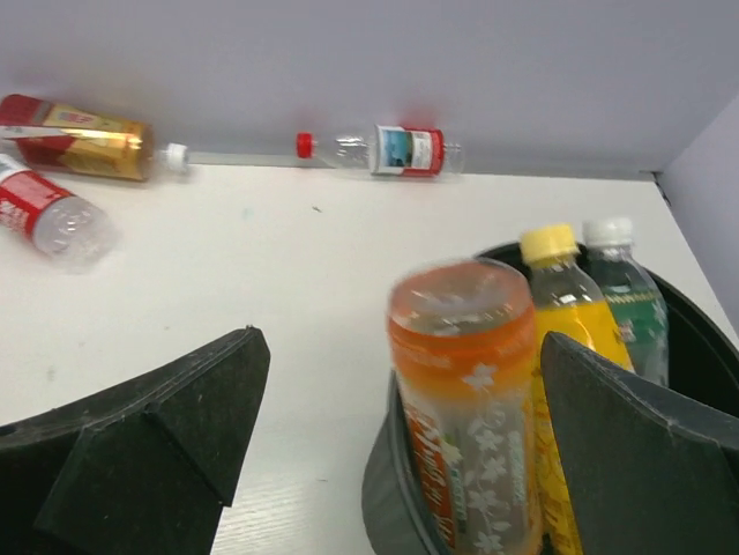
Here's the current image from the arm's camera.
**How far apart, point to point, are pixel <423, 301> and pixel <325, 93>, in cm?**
47.9cm

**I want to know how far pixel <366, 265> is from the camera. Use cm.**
61.2cm

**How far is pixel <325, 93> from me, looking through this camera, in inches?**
24.7in

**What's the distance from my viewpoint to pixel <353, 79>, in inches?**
24.2in

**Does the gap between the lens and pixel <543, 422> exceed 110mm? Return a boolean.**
true

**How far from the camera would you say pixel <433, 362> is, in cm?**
20.8cm

